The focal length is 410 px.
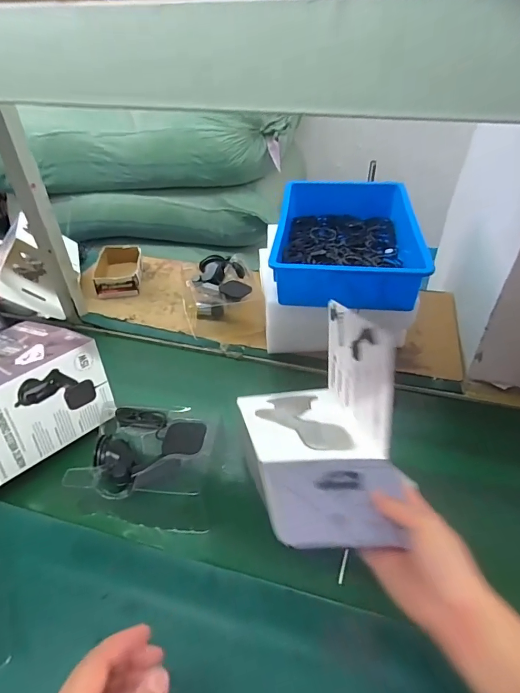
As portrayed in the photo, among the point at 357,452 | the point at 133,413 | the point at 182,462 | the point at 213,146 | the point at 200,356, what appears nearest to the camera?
the point at 357,452

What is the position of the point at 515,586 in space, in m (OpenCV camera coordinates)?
(0.480, 0.452, 0.766)

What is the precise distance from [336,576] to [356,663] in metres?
0.092

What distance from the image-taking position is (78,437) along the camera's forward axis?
2.199ft

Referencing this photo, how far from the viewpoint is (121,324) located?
3.082ft

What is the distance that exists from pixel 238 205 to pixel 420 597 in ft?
5.173

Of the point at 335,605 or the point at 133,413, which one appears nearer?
the point at 335,605

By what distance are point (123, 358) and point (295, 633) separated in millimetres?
579

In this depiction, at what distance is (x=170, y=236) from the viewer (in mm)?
1924

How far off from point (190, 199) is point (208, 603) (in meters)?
1.620

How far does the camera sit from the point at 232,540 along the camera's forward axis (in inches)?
22.54

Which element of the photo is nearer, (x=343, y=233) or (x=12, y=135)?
(x=12, y=135)

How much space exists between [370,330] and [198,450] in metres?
0.299

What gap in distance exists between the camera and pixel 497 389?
2.502ft

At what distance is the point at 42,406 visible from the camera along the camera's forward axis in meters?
0.607

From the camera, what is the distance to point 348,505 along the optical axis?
41.0cm

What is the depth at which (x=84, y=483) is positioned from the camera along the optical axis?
1.814 ft

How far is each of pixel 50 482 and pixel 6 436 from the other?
11.0 centimetres

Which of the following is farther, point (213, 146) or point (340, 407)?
point (213, 146)

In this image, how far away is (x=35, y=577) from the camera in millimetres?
527

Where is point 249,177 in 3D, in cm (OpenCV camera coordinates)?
(-4.4, -69.6, 167.4)

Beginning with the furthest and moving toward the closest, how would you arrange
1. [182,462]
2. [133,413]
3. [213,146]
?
1. [213,146]
2. [133,413]
3. [182,462]

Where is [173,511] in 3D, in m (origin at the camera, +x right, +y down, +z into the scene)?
(-0.126, 0.241, 0.592)
